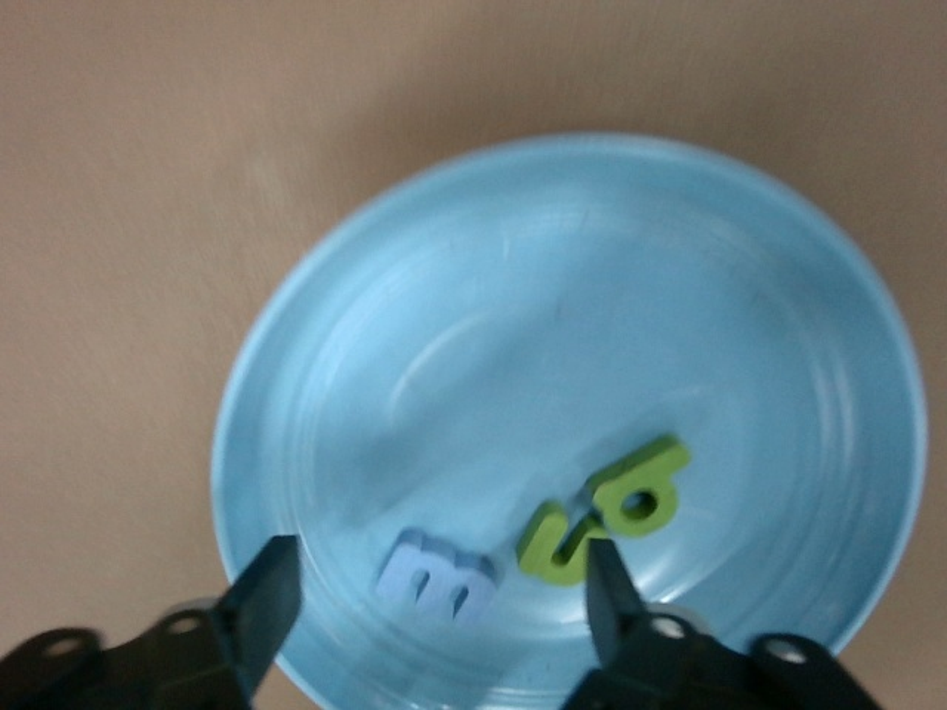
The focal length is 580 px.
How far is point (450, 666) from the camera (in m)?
0.20
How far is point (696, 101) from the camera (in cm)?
15.6
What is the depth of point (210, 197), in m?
0.16
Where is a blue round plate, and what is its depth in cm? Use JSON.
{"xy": [563, 237], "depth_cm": 15.8}
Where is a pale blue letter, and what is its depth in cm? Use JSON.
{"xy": [435, 576], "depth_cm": 18.7}
